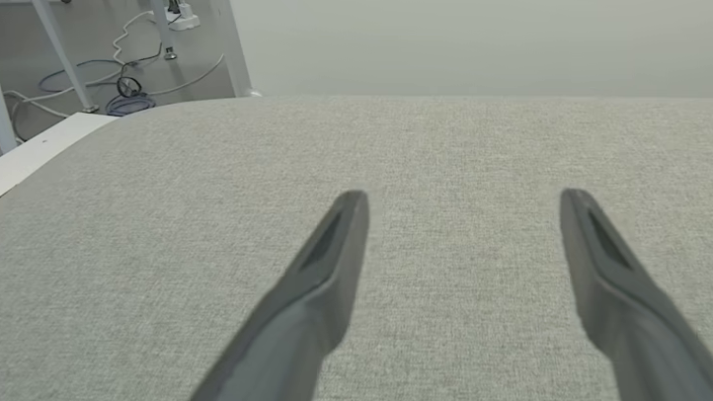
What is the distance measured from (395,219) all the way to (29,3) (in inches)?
103.38

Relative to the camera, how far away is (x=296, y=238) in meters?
0.281

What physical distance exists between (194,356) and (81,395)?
0.151 ft

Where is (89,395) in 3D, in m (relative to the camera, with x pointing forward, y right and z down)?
(0.225, -0.111, 0.082)

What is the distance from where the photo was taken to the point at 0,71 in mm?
1632

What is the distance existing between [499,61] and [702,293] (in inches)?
19.06

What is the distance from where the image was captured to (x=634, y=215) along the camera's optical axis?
254 millimetres

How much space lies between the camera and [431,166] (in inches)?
12.56

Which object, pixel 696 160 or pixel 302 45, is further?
pixel 302 45

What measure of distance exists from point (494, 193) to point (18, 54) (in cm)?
194.6

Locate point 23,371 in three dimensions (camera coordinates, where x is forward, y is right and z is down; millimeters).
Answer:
(242, -147, 76)

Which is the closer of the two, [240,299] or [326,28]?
[240,299]

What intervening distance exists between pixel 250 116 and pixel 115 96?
1.107 metres

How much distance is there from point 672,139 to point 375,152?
0.215 m

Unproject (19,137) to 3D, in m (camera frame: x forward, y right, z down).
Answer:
(1.236, -0.774, -0.149)

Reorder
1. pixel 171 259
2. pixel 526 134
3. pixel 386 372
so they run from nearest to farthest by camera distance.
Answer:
pixel 386 372 → pixel 171 259 → pixel 526 134

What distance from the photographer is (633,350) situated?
0.218ft

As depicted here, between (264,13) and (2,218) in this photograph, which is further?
(264,13)

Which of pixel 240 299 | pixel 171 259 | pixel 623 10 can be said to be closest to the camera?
pixel 240 299

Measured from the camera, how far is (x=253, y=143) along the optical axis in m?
0.378

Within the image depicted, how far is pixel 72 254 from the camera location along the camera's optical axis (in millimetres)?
304

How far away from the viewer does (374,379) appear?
0.207 m

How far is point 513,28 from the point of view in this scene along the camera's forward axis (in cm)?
59.5
